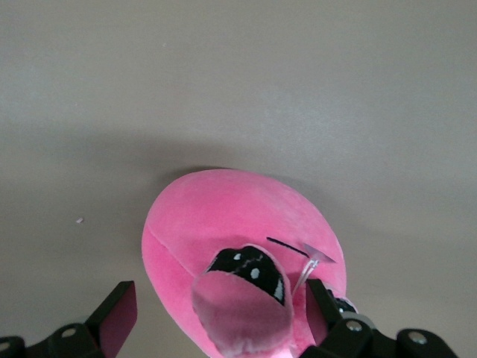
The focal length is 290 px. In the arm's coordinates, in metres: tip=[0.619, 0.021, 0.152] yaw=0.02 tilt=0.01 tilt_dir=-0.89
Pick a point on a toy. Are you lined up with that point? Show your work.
Toy: pixel (234, 242)
Going straight down, the gripper lands at: (221, 285)
Gap right in the picture ~ 0.007 m
Gap up in the picture ~ 0.018 m
Picture right, in the arm's axes = (cos(yaw), sin(yaw)) = (cos(0.02), sin(0.02)) = (1.000, 0.020)
Picture up, in the arm's axes = (-sin(yaw), cos(yaw)) = (-0.020, 1.000)
Move = gap right * picture right + gap up * picture up = 0.007 * (1.000, 0.020) + 0.018 * (-0.020, 1.000) = (0.007, 0.018) m
New position = tip + move = (0.619, 0.021) + (0.007, 0.018) = (0.626, 0.039) m
Distance to move = sqrt(0.007**2 + 0.018**2) = 0.019 m
Lined up (within 0.02 m)? 0.019 < 0.02, so yes
